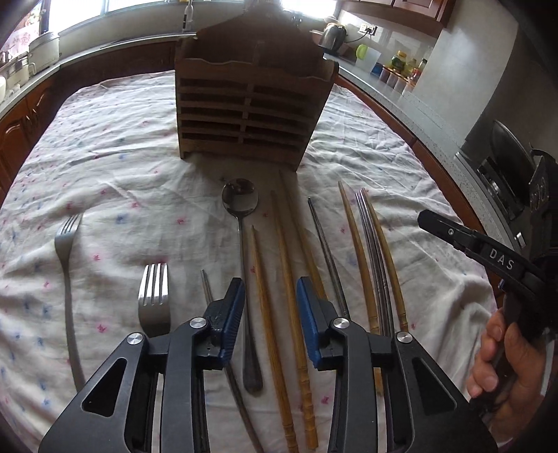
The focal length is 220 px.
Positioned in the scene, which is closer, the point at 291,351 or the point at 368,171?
the point at 291,351

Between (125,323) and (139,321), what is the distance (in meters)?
0.02

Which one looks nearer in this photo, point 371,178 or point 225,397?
point 225,397

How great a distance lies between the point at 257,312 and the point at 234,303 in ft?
0.20

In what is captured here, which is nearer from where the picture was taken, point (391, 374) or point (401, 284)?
point (391, 374)

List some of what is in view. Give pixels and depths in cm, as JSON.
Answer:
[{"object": "cloth-covered worktop", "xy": [104, 146], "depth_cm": 21.0}]

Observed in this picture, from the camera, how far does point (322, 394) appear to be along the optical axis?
0.12m

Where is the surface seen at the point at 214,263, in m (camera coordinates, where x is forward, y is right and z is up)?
(0.164, -0.042, -0.028)

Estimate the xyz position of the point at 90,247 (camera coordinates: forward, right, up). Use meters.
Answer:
(0.139, -0.154, -0.016)

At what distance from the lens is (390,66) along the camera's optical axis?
804 mm

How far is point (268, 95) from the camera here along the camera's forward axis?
0.17 m

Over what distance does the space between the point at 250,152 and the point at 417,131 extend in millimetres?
489

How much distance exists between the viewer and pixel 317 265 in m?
0.18

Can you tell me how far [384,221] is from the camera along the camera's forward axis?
238 millimetres

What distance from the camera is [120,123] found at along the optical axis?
0.24 metres

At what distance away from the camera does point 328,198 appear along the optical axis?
237mm

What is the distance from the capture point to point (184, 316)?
5.34 inches

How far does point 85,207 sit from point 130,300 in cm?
11.5
